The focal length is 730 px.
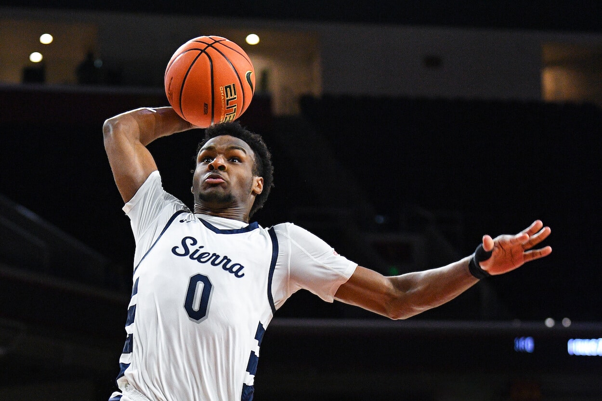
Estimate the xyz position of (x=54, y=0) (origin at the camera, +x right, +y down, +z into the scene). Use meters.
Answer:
(-4.81, -3.91, 14.19)

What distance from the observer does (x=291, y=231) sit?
110 inches

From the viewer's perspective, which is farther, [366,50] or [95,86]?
[366,50]

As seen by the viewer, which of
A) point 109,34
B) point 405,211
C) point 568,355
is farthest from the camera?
point 109,34

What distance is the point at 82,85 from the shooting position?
1256 cm

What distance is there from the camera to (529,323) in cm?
829

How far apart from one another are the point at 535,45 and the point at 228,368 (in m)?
15.4

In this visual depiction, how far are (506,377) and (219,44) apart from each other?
626cm

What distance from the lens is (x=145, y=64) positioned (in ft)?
44.3

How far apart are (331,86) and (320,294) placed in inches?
528

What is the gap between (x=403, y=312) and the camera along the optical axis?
2674 millimetres

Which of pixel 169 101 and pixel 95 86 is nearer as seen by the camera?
pixel 169 101

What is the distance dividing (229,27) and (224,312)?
13.3 metres

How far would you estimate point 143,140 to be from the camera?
3.12m

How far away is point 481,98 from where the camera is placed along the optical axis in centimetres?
1512

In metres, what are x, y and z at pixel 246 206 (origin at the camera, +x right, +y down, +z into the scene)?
(-0.22, 0.03, 2.96)

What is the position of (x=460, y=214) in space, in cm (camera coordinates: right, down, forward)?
(238, 22, 1085)

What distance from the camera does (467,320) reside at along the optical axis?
848cm

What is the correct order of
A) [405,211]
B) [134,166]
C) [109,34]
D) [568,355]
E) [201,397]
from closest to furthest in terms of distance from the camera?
1. [201,397]
2. [134,166]
3. [568,355]
4. [405,211]
5. [109,34]

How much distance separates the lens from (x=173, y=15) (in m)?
14.8

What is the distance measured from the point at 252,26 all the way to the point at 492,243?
1328 cm

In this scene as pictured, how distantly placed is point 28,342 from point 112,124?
4.98m

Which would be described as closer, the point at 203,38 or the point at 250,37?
the point at 203,38
